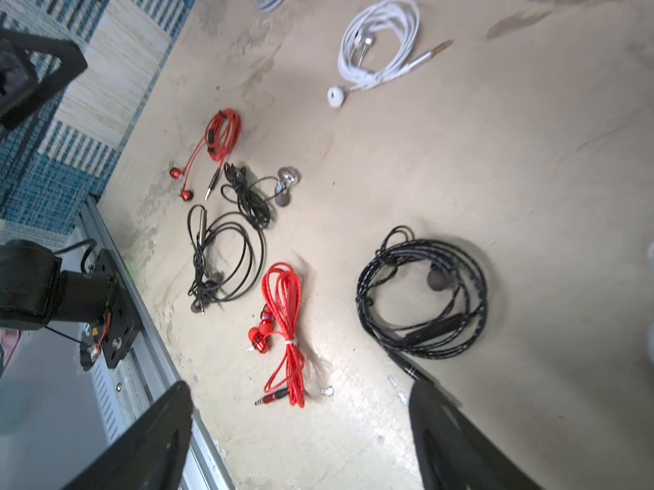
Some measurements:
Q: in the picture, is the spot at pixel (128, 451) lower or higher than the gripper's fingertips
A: The spot at pixel (128, 451) is lower in the picture.
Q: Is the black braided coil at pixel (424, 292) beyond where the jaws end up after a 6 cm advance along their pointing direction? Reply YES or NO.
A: YES
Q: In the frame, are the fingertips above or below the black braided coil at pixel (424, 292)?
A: In the frame, the fingertips are below the black braided coil at pixel (424, 292).
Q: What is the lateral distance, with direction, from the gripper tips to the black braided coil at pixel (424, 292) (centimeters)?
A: The horizontal offset in the image from the tool tip to the black braided coil at pixel (424, 292) is 8 cm right.
